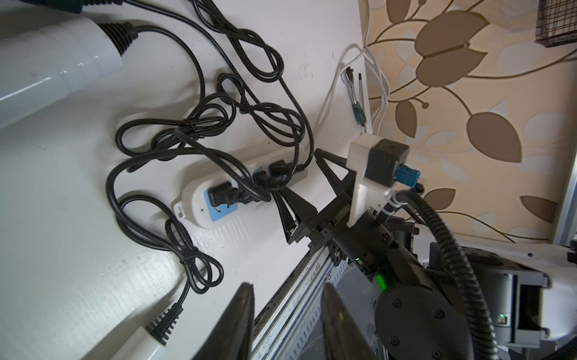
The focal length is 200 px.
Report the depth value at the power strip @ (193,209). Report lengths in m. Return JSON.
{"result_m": 0.204}
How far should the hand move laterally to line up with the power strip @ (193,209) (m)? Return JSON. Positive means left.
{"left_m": 0.095}
